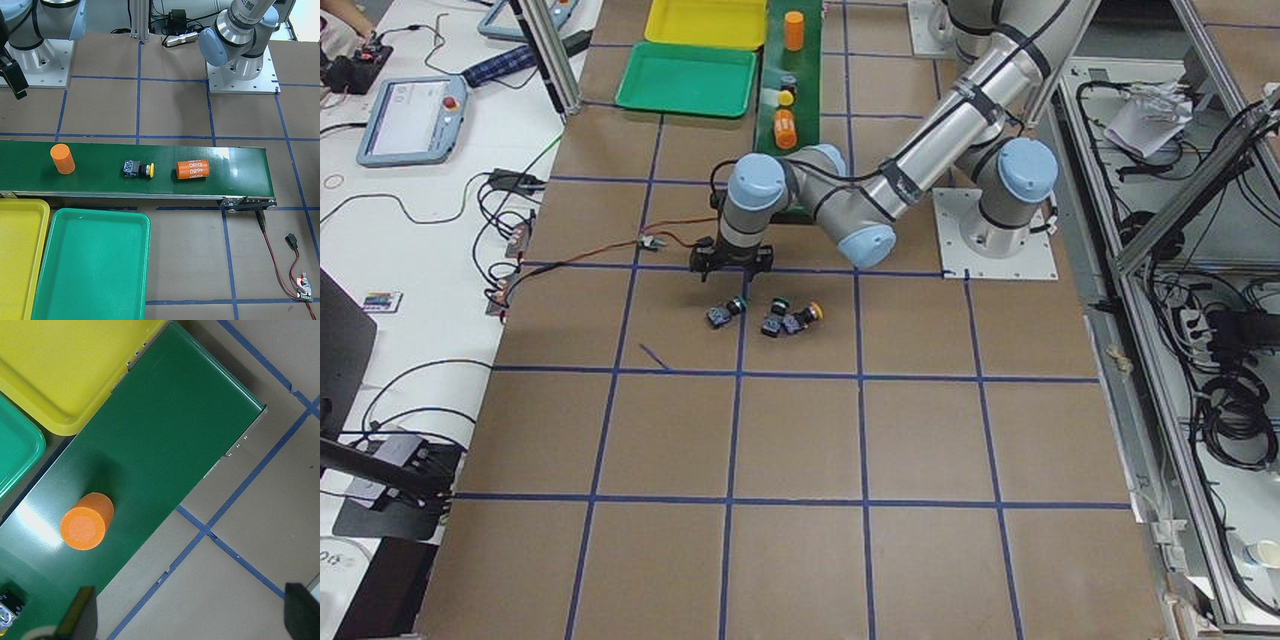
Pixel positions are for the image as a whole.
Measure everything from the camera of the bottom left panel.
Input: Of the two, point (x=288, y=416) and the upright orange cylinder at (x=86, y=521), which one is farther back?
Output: point (x=288, y=416)
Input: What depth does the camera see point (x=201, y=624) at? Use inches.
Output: 19.4
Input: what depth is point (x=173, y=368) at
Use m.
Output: 0.363
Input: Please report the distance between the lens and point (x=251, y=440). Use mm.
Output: 451
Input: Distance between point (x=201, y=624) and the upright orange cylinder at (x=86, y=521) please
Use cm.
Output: 29.4
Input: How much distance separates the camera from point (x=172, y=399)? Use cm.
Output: 36.8
